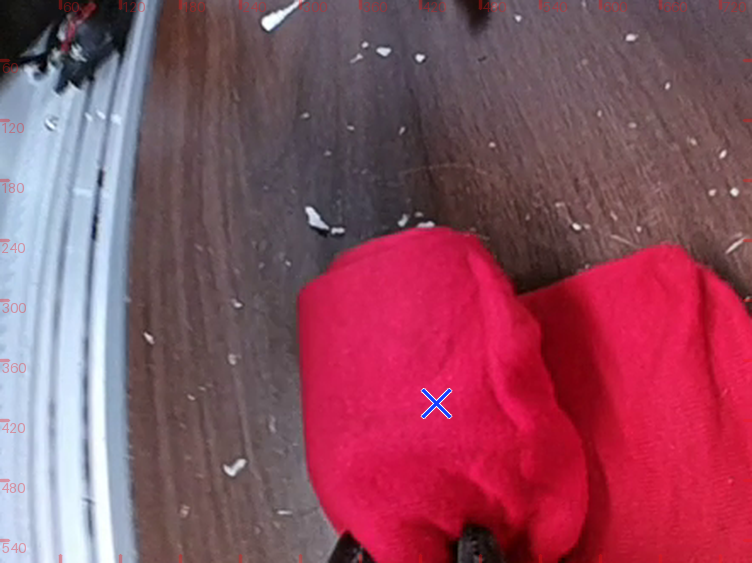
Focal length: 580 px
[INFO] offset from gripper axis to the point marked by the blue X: Right by 3 millimetres and up by 30 millimetres.
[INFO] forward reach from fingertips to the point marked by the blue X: 7 millimetres.
